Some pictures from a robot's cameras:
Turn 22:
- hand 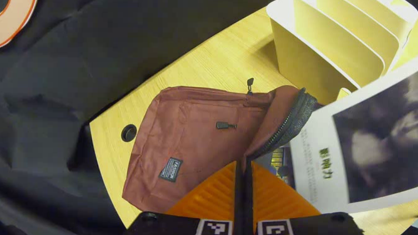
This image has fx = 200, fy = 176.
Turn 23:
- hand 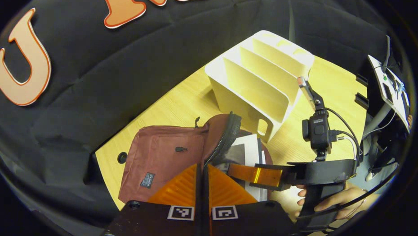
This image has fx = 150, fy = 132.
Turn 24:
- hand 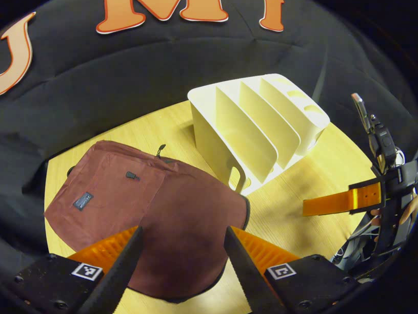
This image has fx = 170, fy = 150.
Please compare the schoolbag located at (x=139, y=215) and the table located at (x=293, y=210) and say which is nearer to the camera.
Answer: The schoolbag.
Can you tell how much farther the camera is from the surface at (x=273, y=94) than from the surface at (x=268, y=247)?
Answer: 33.8 centimeters.
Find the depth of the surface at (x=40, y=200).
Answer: 35.0 centimeters.
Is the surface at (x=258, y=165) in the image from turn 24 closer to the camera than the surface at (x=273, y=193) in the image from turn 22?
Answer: No.
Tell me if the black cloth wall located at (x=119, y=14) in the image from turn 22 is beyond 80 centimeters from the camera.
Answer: No.
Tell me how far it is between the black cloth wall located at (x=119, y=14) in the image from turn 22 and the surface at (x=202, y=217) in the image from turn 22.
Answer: 41.5 centimeters.
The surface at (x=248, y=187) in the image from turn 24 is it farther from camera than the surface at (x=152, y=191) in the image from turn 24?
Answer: Yes.
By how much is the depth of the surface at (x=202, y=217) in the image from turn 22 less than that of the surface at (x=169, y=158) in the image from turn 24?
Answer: 28.1 centimeters.
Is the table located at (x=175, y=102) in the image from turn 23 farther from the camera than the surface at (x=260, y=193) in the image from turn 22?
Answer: Yes.
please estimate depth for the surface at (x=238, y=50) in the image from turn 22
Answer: 51.8 centimeters.
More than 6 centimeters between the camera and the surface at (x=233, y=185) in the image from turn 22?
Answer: Yes.
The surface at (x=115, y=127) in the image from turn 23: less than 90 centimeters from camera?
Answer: Yes.
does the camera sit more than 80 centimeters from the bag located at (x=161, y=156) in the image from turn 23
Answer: No.
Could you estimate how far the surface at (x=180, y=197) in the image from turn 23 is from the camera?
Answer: 8.5 centimeters.
